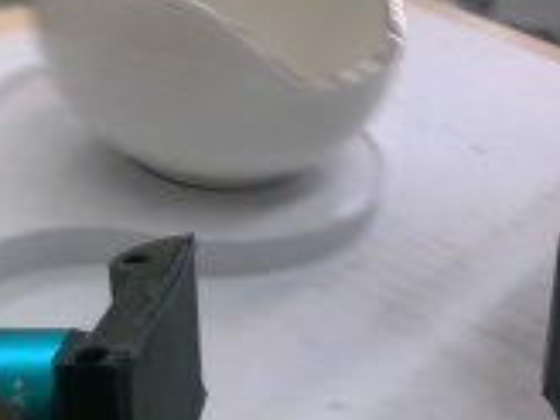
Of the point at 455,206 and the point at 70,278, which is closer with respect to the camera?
the point at 70,278

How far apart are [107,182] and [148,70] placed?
57mm

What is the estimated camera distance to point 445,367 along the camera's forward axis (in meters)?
0.239

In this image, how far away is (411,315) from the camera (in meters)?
0.259

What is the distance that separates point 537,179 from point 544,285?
0.099 meters

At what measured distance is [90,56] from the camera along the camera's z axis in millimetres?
240

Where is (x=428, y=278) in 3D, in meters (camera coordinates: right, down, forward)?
(0.057, 0.027, 0.282)

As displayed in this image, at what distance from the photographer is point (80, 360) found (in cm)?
7.6

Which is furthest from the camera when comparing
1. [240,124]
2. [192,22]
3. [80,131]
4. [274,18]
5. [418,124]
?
[418,124]

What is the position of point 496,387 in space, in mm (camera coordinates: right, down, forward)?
(71, 58, 235)

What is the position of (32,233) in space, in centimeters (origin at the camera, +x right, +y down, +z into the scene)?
(-7.9, 0.8, 24.1)

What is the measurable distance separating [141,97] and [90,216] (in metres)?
0.045

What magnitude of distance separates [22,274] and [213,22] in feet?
0.331

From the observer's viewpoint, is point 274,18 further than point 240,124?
Yes

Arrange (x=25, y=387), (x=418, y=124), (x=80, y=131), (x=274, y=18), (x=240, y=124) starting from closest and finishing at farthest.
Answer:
(x=25, y=387) < (x=240, y=124) < (x=80, y=131) < (x=274, y=18) < (x=418, y=124)

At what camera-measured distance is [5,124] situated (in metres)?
0.299

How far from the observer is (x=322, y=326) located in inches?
9.67

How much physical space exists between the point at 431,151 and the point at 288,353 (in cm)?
18.2

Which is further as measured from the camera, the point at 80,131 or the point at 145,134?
the point at 80,131

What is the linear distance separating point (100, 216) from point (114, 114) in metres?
0.035

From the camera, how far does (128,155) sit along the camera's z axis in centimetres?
27.1

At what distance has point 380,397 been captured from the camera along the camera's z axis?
0.221m

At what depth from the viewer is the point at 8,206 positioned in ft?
0.821
